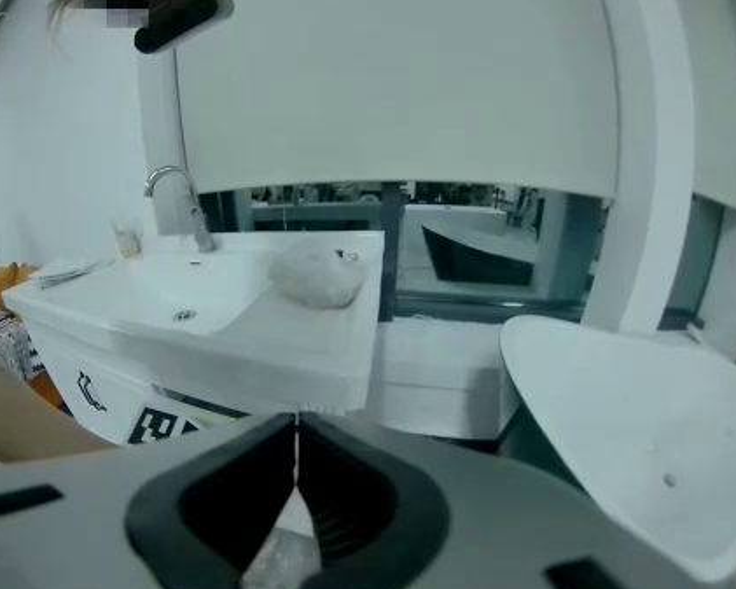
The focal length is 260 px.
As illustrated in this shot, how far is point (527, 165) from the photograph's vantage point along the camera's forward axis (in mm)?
687

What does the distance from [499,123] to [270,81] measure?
67.6 cm

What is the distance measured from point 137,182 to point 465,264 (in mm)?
1507

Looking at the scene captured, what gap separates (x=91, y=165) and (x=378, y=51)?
1071mm

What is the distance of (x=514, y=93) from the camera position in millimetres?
601

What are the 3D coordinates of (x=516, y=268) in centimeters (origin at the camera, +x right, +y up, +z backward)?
(76.4, 12.6, -132.0)

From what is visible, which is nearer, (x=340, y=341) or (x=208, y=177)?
(x=340, y=341)

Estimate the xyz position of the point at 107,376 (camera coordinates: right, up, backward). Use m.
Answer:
(-0.525, -0.184, -0.368)

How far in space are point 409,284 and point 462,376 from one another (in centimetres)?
53.8

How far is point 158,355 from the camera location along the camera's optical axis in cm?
26.2

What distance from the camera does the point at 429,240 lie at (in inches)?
58.88

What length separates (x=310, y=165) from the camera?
0.736 meters

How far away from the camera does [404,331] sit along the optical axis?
97.3 cm

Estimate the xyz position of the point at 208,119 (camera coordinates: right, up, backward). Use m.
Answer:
(-0.508, 0.597, -0.670)

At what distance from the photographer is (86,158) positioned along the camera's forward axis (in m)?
0.556

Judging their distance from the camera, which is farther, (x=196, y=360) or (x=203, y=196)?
(x=203, y=196)

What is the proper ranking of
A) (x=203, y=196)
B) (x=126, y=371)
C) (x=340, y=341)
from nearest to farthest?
(x=340, y=341)
(x=126, y=371)
(x=203, y=196)

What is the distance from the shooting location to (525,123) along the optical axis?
63.5 centimetres

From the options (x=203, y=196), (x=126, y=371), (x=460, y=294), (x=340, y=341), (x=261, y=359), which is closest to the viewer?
(x=261, y=359)

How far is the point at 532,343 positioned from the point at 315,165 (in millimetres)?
748

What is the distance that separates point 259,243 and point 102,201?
2.343ft

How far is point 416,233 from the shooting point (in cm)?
153.5

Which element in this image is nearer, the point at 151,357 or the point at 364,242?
the point at 151,357
